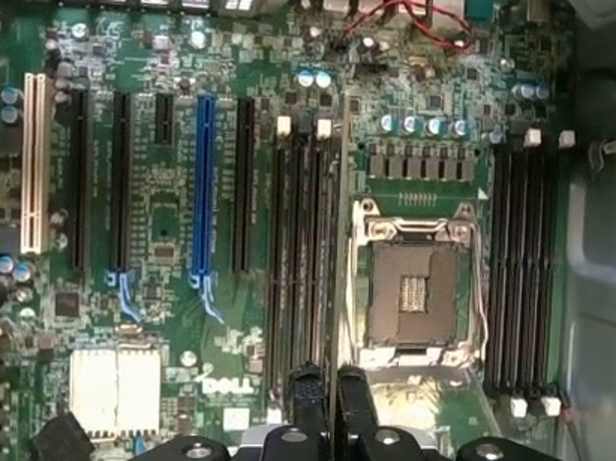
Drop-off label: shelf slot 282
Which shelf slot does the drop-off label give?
Shelf slot 282
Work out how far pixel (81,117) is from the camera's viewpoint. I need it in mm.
281mm
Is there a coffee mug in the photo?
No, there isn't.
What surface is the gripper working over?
It is working over a green computer circuit board.
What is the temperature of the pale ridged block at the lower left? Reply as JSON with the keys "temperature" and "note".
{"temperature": null, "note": "The photo can't show how hot or cold it is."}
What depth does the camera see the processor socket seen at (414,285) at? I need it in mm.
327mm
